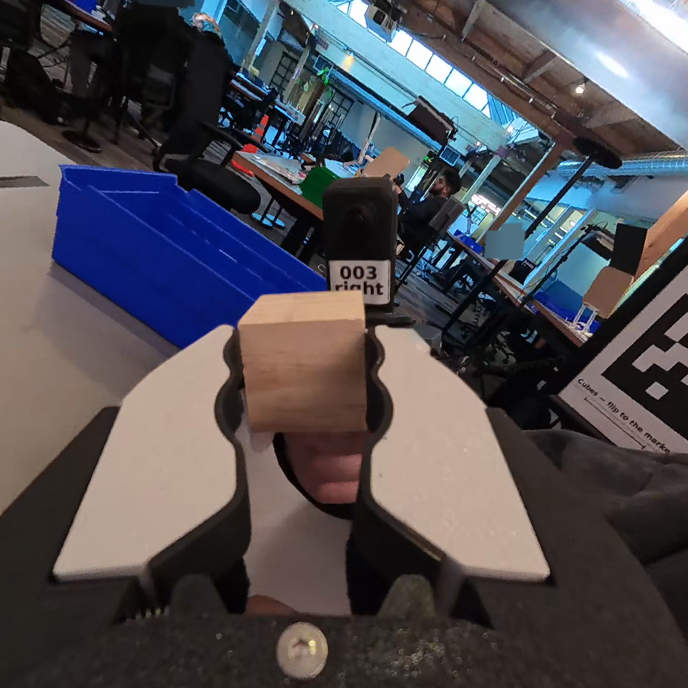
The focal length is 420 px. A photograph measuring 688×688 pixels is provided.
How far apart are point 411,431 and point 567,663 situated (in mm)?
43

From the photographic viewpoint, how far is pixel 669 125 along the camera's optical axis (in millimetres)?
3882

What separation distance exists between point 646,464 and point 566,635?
0.466m

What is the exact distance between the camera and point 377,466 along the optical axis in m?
0.078

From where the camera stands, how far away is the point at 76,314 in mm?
386

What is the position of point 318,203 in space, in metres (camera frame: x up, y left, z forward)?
(0.573, 0.122, 1.748)

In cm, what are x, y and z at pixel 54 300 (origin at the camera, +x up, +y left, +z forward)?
(4.1, 28.5, 38.4)

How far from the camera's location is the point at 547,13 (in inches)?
141.67

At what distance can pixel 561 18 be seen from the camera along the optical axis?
3.597 m

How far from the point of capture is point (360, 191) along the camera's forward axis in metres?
0.250

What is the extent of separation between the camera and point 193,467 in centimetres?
7.4

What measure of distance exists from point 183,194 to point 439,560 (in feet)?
2.024

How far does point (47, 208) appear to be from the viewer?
0.512 meters

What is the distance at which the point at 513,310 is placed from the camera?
3.174 m

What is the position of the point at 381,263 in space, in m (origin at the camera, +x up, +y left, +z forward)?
(0.049, -0.021, 0.269)
